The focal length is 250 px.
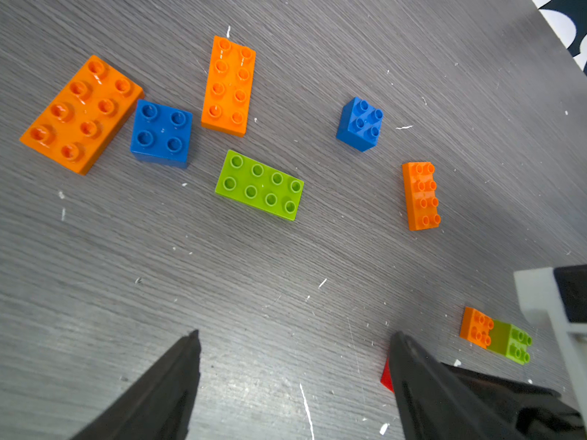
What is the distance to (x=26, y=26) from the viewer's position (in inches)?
5.57

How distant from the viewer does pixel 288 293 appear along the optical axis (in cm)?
19.8

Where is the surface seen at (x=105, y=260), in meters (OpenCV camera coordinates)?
(-0.117, 0.024, 0.152)

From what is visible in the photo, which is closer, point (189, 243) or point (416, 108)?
point (189, 243)

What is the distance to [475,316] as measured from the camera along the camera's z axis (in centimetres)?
26.7

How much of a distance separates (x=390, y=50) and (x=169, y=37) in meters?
0.216

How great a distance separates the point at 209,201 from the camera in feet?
0.582

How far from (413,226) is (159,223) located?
0.733 ft

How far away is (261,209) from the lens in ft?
0.602

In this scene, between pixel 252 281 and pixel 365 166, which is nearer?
pixel 252 281

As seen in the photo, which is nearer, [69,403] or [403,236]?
[69,403]

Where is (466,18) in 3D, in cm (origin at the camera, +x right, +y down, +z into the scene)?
(22.5, -24.6, 31.6)

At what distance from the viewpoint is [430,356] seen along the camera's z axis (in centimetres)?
8.0

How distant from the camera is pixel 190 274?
0.170 m

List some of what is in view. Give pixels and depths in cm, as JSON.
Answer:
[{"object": "blue square brick", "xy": [161, 133], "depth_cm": 14.9}, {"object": "narrow orange brick", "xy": [421, 196], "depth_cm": 24.8}, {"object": "lime green oblong brick", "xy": [259, 184], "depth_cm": 18.4}, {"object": "large orange oblong brick", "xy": [81, 114], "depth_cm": 14.2}]

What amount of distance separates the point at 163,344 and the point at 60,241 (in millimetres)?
85

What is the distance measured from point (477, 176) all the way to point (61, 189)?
39.7 centimetres

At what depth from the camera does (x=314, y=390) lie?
20.2cm
